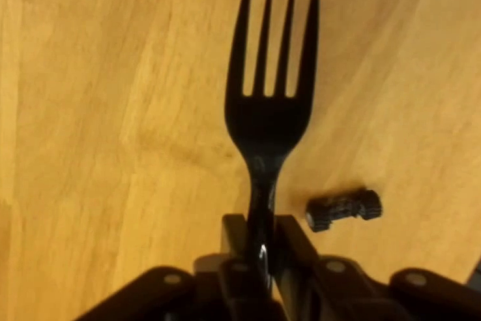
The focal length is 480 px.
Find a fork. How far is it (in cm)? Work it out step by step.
Pixel: (266, 120)
Edge pixels: (225, 119), (306, 127)
Apparent size = √((306 - 225)² + (127 - 119)²) = 81 px
Physical size ≈ 2.7 cm
Depth = focal length · physical size / apparent size = 480 · 2.7 / 81 = 16.0 cm
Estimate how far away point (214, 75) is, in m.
0.294
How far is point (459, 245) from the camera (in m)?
0.384
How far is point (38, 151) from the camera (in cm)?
30.6
